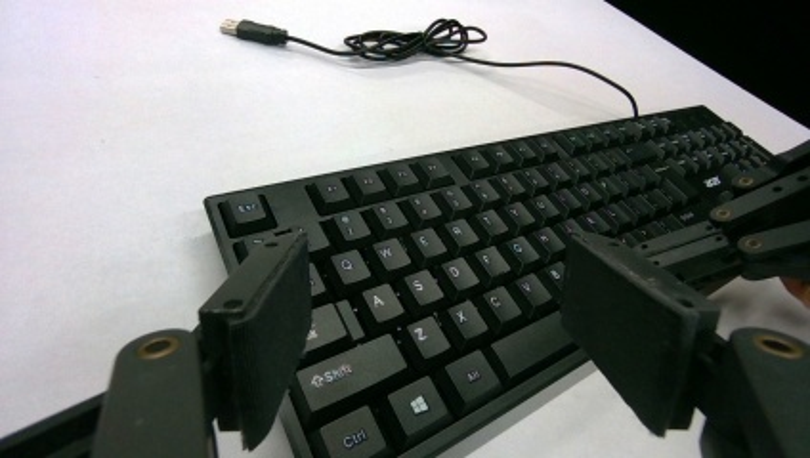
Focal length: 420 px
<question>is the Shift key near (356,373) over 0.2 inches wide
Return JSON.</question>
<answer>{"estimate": true}</answer>
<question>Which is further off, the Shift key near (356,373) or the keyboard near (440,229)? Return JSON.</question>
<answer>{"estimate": "keyboard"}</answer>
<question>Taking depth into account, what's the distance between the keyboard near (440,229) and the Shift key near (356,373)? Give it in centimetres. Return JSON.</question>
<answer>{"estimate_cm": 7.9}</answer>
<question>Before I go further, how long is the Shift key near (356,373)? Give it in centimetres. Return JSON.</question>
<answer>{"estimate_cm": 3.8}</answer>
